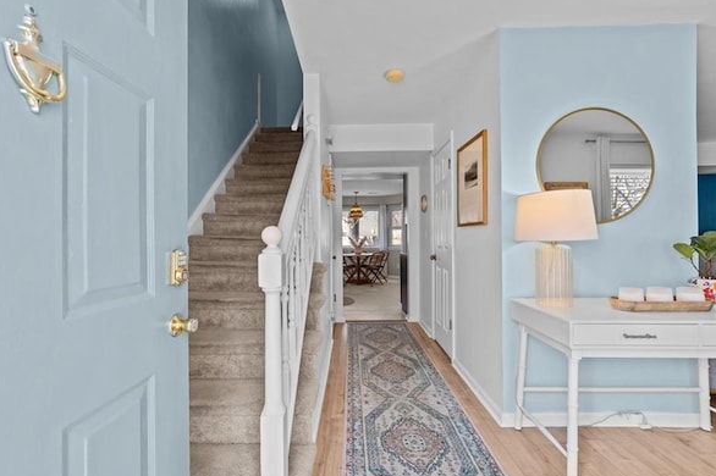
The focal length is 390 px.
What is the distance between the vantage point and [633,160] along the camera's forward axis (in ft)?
7.83

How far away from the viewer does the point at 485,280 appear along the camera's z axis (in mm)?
2654

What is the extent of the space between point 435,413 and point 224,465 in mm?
1343

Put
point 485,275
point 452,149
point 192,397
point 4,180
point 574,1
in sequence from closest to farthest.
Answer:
point 4,180 < point 192,397 < point 574,1 < point 485,275 < point 452,149

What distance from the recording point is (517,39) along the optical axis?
2370 millimetres

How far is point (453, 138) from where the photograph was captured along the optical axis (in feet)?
11.3

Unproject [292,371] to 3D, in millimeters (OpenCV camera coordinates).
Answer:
(-297, 606, 1779)

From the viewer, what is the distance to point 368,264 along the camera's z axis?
9.59 metres

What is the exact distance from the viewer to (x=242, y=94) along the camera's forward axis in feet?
13.2

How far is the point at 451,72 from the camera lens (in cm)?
298

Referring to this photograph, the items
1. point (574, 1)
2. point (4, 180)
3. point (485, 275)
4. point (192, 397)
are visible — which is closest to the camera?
point (4, 180)

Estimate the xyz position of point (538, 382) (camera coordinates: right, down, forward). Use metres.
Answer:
(1.05, 0.84, 2.33)

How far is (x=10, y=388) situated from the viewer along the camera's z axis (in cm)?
49

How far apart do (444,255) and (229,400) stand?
2608mm

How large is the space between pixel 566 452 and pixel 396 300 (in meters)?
5.13

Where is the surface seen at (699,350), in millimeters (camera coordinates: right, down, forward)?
(1523, 504, 1806)

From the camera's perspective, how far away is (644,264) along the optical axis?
237 cm

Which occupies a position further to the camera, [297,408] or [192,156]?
[192,156]

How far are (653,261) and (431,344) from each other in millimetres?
2185

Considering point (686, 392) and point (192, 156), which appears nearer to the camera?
point (686, 392)

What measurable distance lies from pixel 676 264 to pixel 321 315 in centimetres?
218

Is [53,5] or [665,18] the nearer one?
[53,5]

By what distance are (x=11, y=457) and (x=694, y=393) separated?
3.05m
